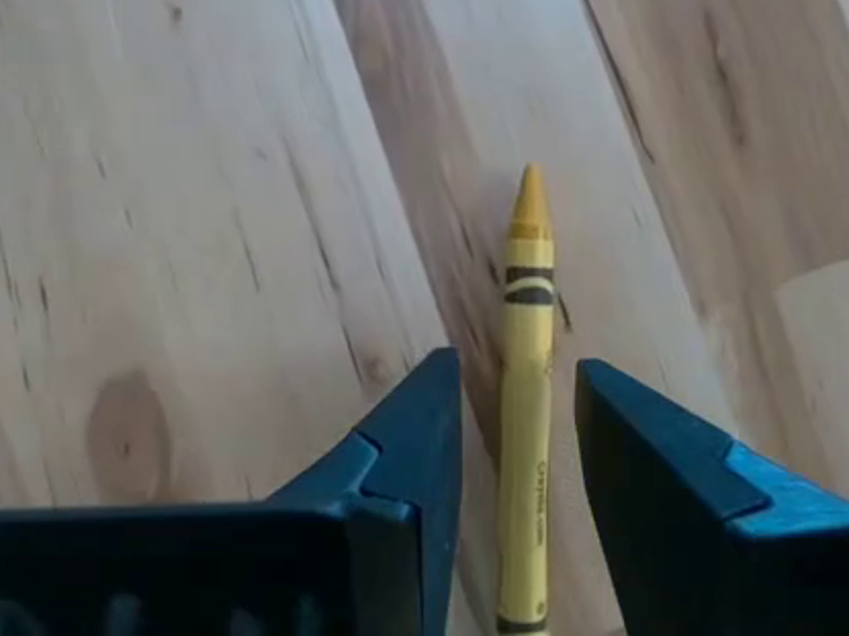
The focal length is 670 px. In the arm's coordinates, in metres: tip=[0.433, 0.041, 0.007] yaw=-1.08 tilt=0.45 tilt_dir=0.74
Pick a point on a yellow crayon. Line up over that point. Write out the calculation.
Yellow crayon: at (530, 248)
Spot straight below the gripper: (539, 378)
Gap right in the picture ≈ -0.001 m
Gap up in the picture ≈ 0.023 m
Picture right, in the arm's axes = (cos(yaw), sin(yaw)) = (cos(-1.08), sin(-1.08)) = (0.471, -0.882)
Picture up, in the arm's axes = (-sin(yaw), cos(yaw)) = (0.882, 0.471)
Move = gap right × picture right + gap up × picture up = -0.001 × (0.471, -0.882) + 0.023 × (0.882, 0.471) = (0.020, 0.012) m
Target = tip + move = (0.433, 0.041) + (0.020, 0.012) = (0.453, 0.053) m
Length of the move = √(0.020² + 0.012²) = 0.023 m
Lined up before moving (within 0.02 m)? 0.023 ≥ 0.02, so no
